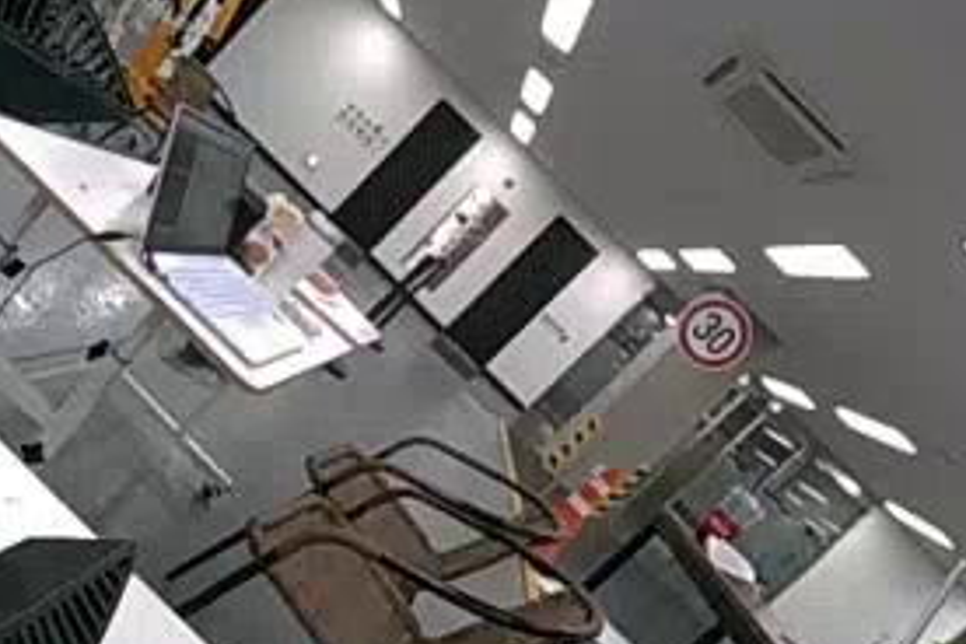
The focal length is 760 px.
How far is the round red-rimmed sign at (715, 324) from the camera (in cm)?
472.4
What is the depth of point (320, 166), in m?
8.404
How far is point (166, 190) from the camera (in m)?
1.165
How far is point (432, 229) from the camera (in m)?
8.841
